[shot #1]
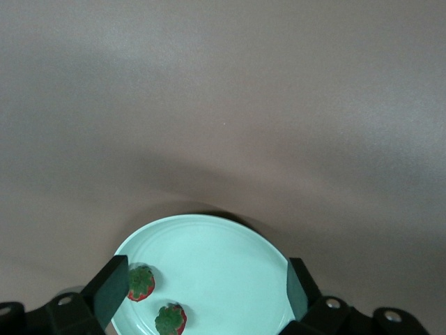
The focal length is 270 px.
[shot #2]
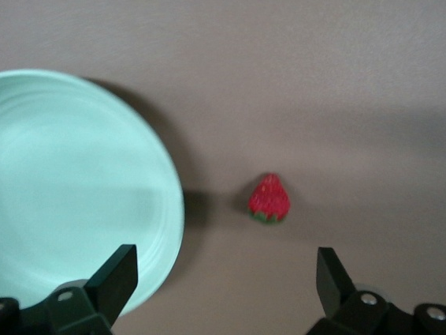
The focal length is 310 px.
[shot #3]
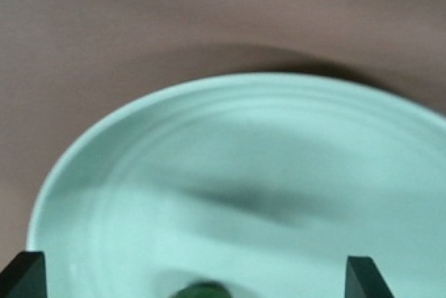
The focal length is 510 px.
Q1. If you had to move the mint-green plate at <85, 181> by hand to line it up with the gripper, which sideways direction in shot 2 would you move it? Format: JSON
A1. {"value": "right"}

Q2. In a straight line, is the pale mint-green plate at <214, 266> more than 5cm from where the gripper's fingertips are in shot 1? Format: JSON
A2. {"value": true}

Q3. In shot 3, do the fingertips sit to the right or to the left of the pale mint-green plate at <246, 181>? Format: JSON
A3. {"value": "left"}

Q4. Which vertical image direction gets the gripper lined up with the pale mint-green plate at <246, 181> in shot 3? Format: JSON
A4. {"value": "up"}

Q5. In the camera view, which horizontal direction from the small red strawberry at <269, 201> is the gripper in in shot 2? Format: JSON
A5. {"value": "left"}

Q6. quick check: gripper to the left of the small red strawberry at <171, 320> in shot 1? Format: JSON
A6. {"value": false}

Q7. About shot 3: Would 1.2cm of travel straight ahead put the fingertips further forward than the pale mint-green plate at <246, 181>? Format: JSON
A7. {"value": false}

